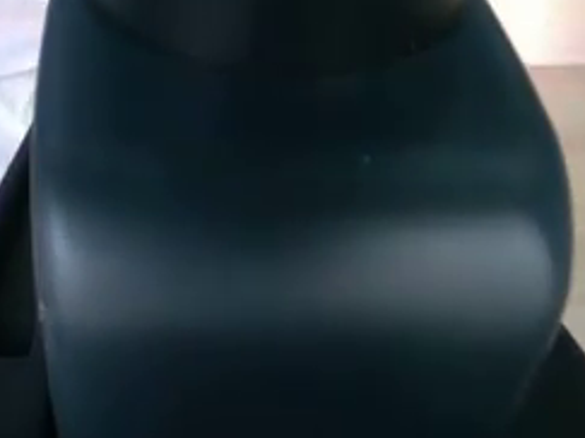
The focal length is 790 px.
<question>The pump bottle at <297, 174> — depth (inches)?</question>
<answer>2.2 inches.</answer>
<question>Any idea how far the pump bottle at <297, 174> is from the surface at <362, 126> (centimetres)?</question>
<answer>0.6 centimetres.</answer>
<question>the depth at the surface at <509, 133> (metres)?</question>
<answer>0.060 metres.</answer>
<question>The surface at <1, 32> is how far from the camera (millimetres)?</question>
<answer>531 millimetres.</answer>
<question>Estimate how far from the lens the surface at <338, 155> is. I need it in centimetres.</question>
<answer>5.6 centimetres.</answer>
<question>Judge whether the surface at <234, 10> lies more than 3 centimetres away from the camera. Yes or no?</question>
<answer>Yes.</answer>
